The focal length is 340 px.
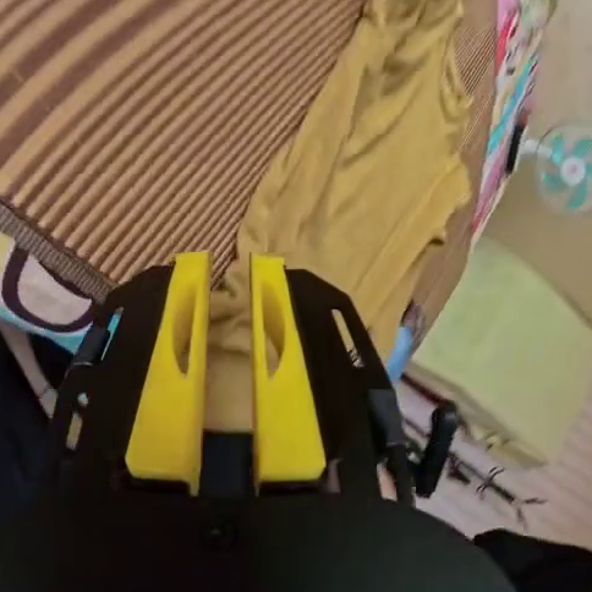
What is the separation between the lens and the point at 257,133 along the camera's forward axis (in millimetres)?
262

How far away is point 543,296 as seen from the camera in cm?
239.8

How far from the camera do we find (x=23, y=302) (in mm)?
189

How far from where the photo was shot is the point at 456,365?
7.981ft

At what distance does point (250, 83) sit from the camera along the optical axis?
230 mm

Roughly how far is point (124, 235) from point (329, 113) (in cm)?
21.4

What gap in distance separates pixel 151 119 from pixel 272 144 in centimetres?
12.0

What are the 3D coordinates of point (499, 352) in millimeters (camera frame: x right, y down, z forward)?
(1551, 445, 2386)

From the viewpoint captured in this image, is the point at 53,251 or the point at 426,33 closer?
the point at 53,251

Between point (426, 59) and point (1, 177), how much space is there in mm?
502

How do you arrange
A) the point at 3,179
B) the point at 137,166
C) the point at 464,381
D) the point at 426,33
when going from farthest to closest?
1. the point at 464,381
2. the point at 426,33
3. the point at 137,166
4. the point at 3,179

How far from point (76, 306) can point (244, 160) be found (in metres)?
0.177

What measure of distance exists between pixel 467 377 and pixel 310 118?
258.7 centimetres

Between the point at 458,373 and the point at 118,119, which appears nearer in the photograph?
the point at 118,119

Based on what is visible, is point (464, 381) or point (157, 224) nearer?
point (157, 224)

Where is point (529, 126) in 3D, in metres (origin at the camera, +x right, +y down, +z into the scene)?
(1.358, -0.897, 1.570)

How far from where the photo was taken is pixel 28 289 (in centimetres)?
18.5

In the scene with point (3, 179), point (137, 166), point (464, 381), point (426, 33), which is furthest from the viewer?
point (464, 381)

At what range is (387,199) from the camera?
1.566 ft

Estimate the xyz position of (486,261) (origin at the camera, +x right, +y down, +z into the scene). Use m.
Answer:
(1.529, -0.247, 2.548)

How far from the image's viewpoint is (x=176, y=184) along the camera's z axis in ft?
0.745

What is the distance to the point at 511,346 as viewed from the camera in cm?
237.8

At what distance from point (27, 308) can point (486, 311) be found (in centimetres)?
282.1
